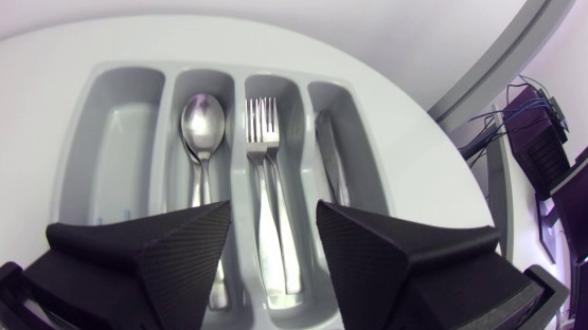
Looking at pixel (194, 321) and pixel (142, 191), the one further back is pixel (142, 191).
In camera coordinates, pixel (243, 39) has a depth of 13.0 inches.
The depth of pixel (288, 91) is 9.5 inches.
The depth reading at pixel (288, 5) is 14.8 inches.
